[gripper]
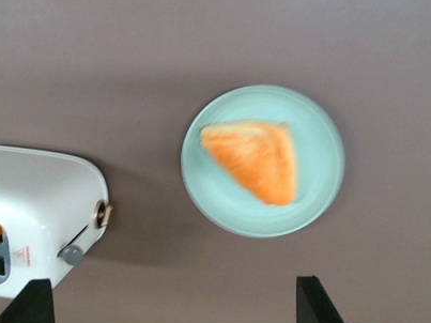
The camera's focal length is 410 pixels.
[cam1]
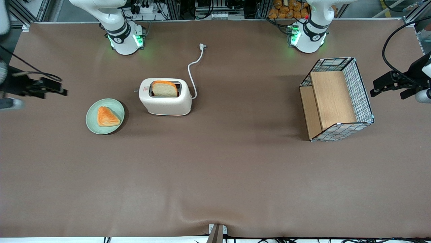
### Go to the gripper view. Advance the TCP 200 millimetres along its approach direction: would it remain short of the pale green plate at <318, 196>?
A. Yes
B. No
A

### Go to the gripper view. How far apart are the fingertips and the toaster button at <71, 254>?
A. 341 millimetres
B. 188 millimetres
A

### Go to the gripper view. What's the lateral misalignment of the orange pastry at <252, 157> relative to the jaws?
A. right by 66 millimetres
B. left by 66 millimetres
A

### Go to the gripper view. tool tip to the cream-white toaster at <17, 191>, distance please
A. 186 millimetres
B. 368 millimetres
B

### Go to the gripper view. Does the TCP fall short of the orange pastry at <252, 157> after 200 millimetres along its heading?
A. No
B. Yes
B

